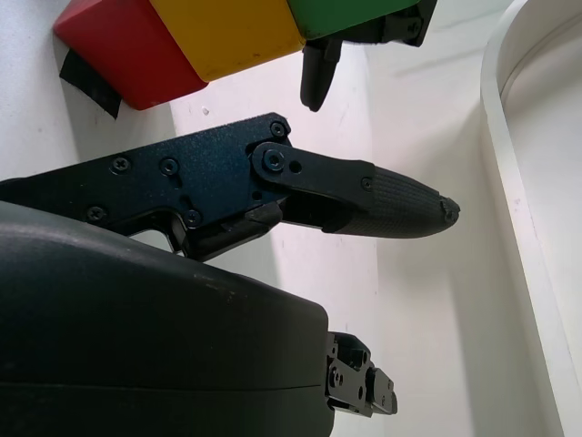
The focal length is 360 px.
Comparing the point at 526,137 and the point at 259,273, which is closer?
the point at 259,273

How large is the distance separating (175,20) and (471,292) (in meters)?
0.665

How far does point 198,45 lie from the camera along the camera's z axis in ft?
0.480

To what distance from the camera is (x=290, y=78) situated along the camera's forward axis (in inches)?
15.15

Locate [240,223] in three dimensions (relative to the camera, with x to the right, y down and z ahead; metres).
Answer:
(-0.014, 0.001, 0.088)

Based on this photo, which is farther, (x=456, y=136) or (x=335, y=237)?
(x=456, y=136)

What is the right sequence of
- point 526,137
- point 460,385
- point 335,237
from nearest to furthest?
point 335,237, point 460,385, point 526,137

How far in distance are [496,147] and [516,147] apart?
0.131 metres

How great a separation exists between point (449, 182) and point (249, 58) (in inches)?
26.77

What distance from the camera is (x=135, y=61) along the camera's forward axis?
0.154m

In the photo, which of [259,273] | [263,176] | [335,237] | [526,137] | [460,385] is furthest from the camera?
[526,137]

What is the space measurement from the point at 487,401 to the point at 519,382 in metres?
0.059

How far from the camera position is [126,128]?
177mm

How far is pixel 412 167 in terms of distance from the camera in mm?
778

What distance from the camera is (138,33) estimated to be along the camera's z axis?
0.144 metres

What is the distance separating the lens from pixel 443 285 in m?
0.675

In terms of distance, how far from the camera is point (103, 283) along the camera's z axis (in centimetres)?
5.7

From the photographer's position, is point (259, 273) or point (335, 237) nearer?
point (259, 273)

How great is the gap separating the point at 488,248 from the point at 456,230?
65 mm

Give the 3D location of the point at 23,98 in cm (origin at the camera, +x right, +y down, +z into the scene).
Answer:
(-10.5, -4.6, 13.4)

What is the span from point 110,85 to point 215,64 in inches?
2.19

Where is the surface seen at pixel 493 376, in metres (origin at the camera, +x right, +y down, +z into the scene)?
(0.325, 0.262, 0.591)

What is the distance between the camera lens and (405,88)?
852 millimetres
